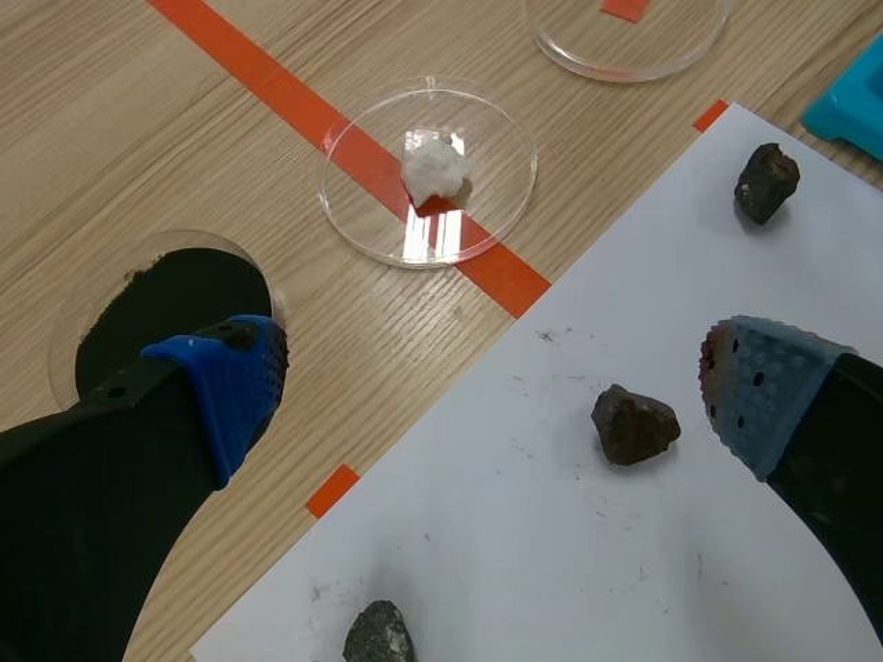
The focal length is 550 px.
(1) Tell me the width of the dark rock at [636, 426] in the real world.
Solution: 0.9 in.
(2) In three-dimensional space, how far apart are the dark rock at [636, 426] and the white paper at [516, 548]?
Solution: 2.2 in.
